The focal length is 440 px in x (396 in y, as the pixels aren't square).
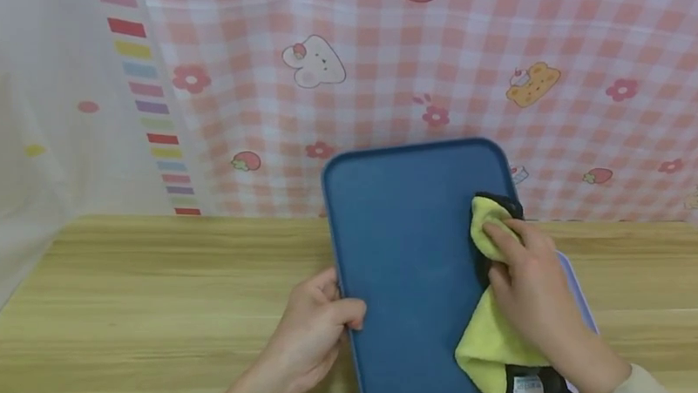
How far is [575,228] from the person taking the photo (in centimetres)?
69.3

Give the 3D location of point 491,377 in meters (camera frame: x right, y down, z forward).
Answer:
(0.141, 0.200, 0.433)

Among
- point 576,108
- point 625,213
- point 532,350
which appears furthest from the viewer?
point 625,213

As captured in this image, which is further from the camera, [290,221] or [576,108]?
[290,221]

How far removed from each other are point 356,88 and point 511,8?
7.70 inches

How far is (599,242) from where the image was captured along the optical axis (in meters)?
0.666

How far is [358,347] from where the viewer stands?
44.3 centimetres

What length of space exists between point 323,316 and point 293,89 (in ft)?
0.916

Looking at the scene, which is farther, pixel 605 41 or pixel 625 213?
pixel 625 213

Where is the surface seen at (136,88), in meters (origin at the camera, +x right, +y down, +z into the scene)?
(-0.236, -0.137, 0.535)

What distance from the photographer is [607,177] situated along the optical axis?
593mm

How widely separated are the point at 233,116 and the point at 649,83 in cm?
50.4

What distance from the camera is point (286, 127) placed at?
22.20 inches

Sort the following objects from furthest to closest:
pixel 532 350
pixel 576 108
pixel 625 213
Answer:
pixel 625 213, pixel 576 108, pixel 532 350

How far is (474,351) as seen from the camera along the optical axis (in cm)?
43.7

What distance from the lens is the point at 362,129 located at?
551mm

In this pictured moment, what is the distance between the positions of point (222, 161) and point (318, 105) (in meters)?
0.173

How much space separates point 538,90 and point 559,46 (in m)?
0.064

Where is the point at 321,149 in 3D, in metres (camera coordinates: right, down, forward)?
(-0.034, -0.069, 0.580)

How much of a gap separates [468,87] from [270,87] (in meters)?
0.232

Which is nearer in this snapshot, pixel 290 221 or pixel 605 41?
pixel 605 41

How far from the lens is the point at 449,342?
46.1 cm

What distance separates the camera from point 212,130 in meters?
0.548
